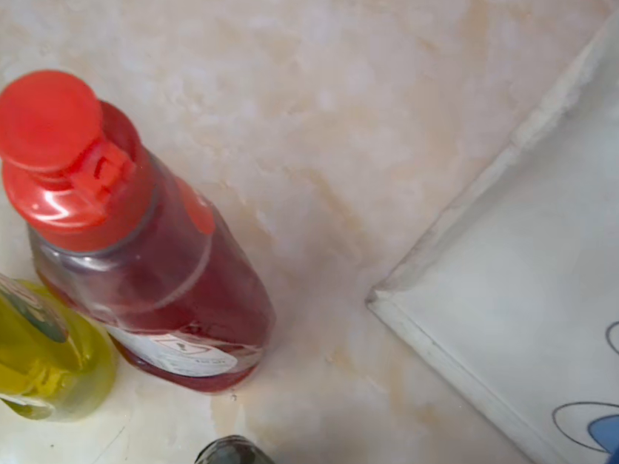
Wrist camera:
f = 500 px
Does the red cap at (77, 175) stretch wider than 57mm? Return a boolean.

False

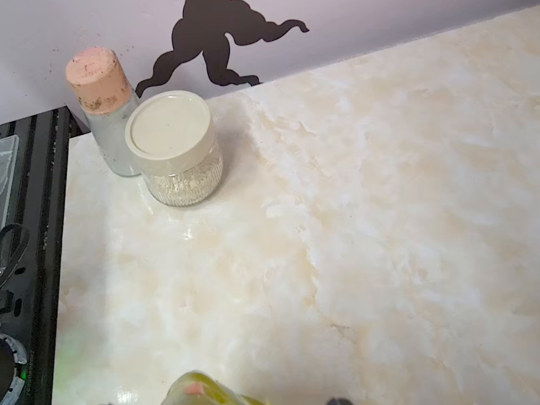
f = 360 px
Does the cream-lidded jar at (171, 130) stretch wider than 31mm? Return a boolean.

True

